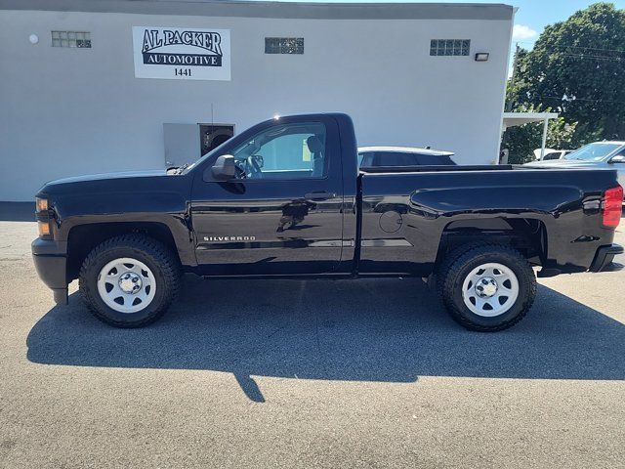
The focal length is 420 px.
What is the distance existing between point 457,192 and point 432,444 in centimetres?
215

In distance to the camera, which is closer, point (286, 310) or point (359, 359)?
point (359, 359)

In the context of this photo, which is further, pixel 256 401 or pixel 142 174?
pixel 142 174

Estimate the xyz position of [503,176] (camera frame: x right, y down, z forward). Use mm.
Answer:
(1723, -524, 3795)

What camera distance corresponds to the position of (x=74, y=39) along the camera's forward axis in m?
11.9

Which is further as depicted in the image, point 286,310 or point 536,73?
point 536,73

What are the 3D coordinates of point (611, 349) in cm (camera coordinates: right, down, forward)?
(257, 98, 361)

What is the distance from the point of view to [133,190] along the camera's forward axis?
381 cm

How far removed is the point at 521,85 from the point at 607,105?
6308 millimetres

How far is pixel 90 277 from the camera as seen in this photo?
387 cm

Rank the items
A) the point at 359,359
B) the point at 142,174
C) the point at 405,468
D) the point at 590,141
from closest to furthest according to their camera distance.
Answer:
the point at 405,468 < the point at 359,359 < the point at 142,174 < the point at 590,141

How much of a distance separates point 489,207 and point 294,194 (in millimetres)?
1753

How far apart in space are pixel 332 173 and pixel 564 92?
3700cm

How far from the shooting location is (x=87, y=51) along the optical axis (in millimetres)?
11914

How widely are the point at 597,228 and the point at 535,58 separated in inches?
1461

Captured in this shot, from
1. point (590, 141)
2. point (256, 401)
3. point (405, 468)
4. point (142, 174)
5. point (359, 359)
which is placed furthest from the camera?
point (590, 141)

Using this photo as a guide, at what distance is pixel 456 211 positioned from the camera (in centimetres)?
378

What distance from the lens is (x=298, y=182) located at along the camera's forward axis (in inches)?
151

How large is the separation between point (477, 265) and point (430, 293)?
1.30m

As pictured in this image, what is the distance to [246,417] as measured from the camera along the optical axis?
106 inches

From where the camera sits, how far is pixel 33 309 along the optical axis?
175 inches

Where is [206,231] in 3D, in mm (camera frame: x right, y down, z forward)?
(-974, -31, 3867)

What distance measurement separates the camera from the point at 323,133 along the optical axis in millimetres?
3961
